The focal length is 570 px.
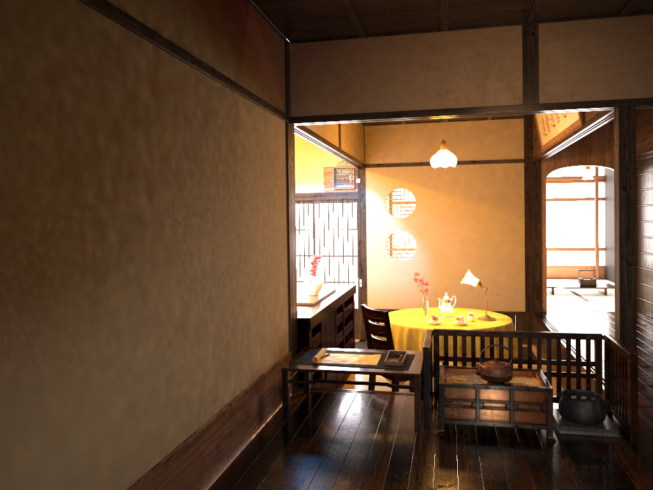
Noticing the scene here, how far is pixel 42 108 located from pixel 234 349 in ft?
5.94

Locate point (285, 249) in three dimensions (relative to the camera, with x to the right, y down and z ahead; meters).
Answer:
(-0.30, 0.15, 4.10)

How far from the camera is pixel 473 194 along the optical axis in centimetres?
771

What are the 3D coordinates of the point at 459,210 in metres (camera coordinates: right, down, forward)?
(1.82, -0.25, 7.75)

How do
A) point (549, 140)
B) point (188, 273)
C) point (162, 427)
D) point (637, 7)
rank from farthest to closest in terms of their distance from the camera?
point (549, 140)
point (637, 7)
point (188, 273)
point (162, 427)

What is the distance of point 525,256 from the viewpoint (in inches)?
298

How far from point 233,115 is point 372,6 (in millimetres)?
1174

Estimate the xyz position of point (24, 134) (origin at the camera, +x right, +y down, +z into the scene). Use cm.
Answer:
(-84, -26, 158)

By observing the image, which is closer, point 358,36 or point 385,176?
point 358,36

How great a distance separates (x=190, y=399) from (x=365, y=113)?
7.83 feet

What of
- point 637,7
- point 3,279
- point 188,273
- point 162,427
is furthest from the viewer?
point 637,7

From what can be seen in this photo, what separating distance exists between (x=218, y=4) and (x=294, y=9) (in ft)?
2.43

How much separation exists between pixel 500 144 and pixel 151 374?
253 inches

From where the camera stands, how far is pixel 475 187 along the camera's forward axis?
303 inches

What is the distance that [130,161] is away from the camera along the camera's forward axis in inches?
82.8

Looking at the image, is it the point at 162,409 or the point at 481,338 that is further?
the point at 481,338

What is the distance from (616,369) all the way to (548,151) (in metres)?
3.41

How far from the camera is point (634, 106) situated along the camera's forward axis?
146 inches

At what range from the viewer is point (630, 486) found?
105 inches

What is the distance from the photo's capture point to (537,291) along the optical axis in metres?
7.55

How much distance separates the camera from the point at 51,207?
168 centimetres

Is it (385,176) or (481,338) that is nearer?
(481,338)

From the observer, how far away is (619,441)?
3217 mm
